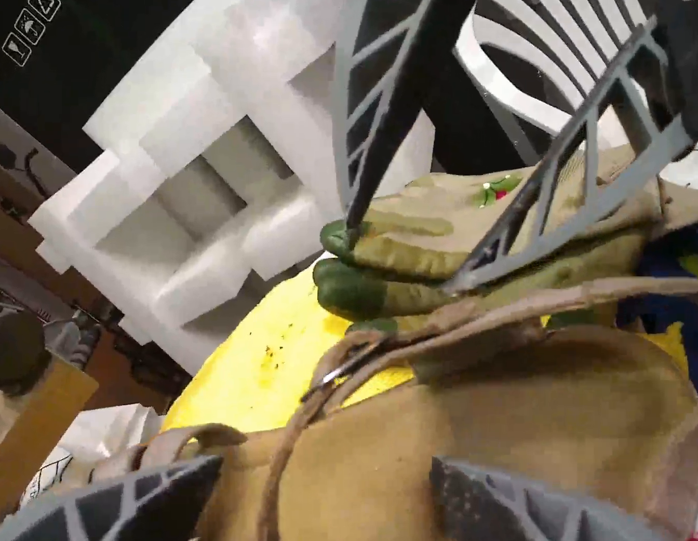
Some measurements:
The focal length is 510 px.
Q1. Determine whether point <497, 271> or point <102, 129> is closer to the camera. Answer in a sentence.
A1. The nearer one is point <497, 271>.

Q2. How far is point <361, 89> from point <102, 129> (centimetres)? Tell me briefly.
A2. Just about 117.9 centimetres.

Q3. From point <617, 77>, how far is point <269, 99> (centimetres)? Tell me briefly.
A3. Roughly 71.7 centimetres.

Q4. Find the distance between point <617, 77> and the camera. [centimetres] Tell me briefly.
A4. Close to 10.7 centimetres.

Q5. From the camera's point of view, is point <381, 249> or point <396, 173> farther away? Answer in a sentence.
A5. It's point <396, 173>.

